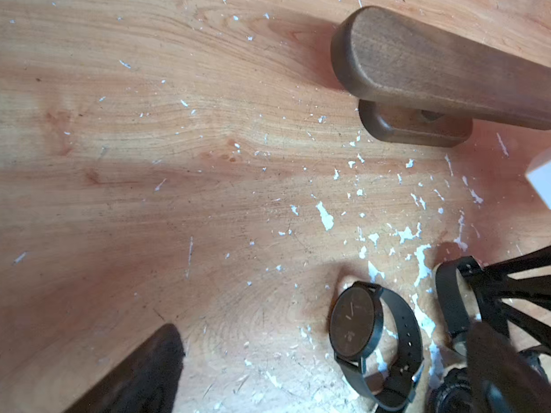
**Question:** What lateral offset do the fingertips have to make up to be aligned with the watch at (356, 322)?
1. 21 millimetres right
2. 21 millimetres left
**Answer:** 1

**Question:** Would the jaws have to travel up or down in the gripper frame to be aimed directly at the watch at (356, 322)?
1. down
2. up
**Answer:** 1

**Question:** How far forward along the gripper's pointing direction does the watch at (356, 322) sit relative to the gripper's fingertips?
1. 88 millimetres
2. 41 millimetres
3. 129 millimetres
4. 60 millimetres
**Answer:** 4

